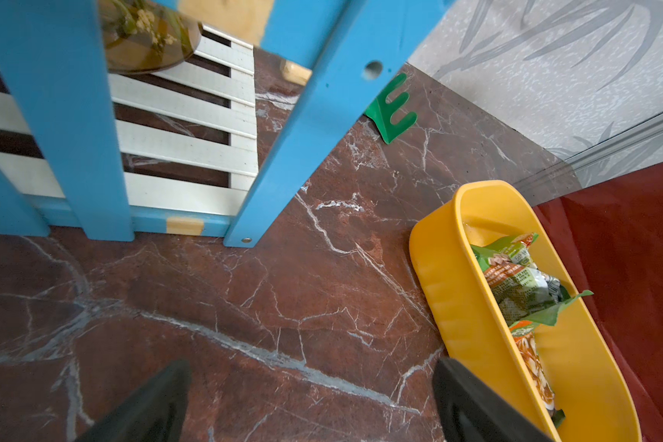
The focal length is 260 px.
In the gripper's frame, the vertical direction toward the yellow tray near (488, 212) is down.
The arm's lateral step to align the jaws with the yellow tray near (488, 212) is 0.210 m to the right.
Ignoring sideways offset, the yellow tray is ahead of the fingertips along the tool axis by 0.214 m.
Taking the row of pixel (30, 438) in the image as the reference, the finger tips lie above it.
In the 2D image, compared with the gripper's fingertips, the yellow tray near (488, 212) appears higher.
